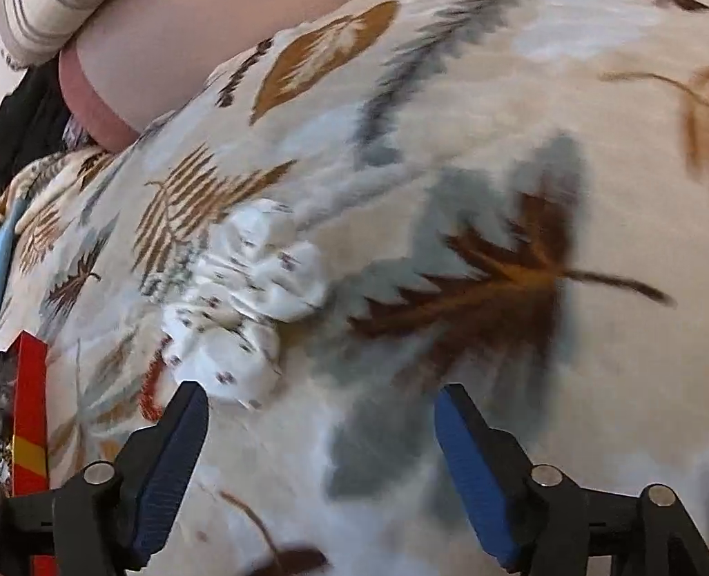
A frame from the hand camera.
**How far away does the white dotted scrunchie @ (253,306) sit from the point where this was shot?**
Around 18.4 centimeters

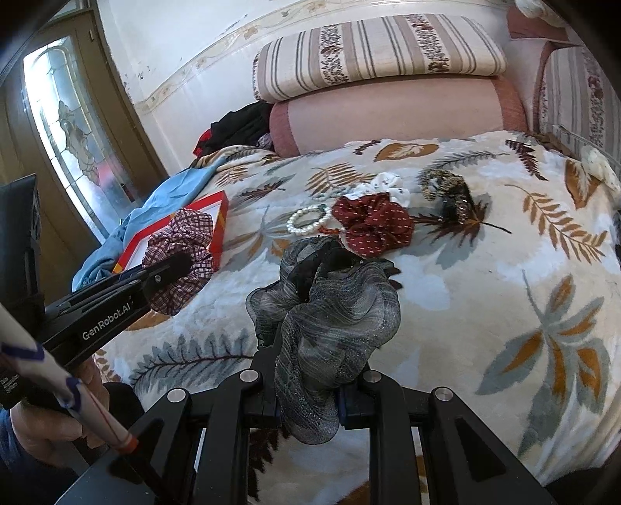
**How far away does the shiny grey scrunchie @ (326,323) sit from the point where this was shot?**
Around 8.5 centimeters

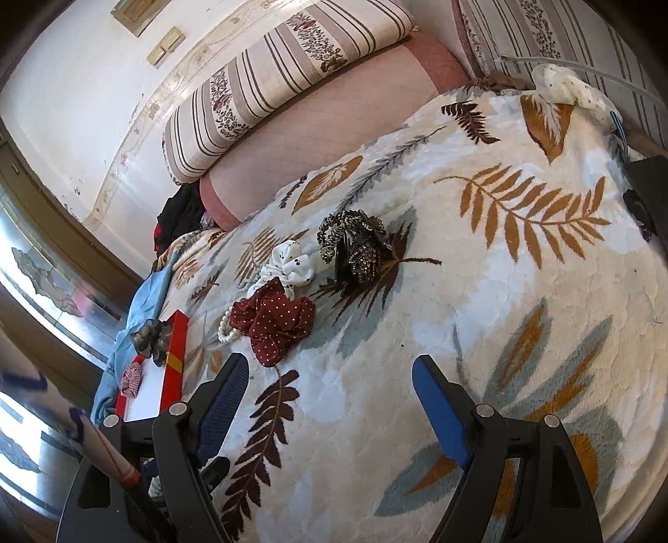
**How far away does point (173,356) sit from the point where this was shot?**
Around 34.0 centimeters

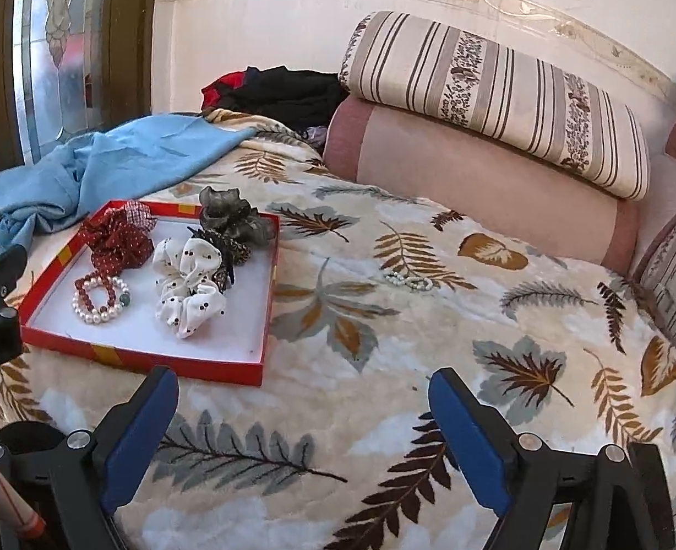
**How far away does the blue cloth @ (100,166) sit from the point where this was shot?**
Around 49.3 centimeters

